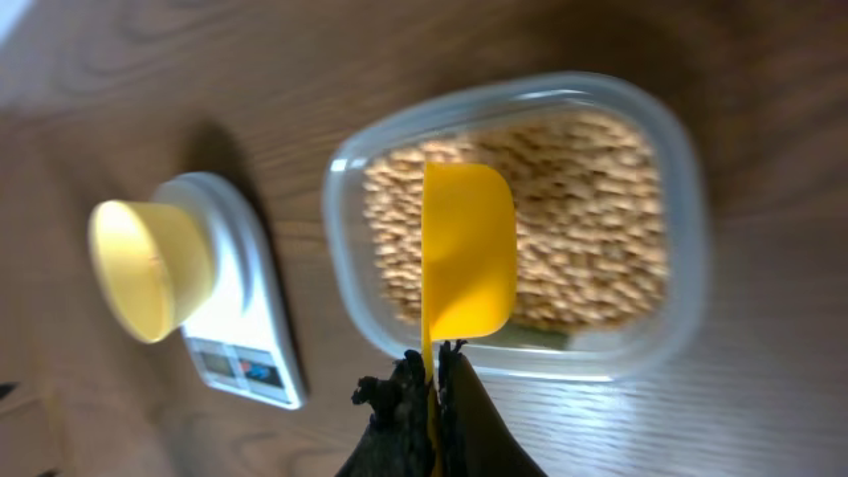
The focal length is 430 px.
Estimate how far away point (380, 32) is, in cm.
26.3
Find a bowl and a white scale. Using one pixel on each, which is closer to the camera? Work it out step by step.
Bowl: pixel (599, 355), depth ~ 16.7 cm
White scale: pixel (236, 338), depth ~ 39.3 cm
Comparison: 16.7 < 39.3
Answer: bowl
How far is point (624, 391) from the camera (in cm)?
23.1
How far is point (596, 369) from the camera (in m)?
0.16
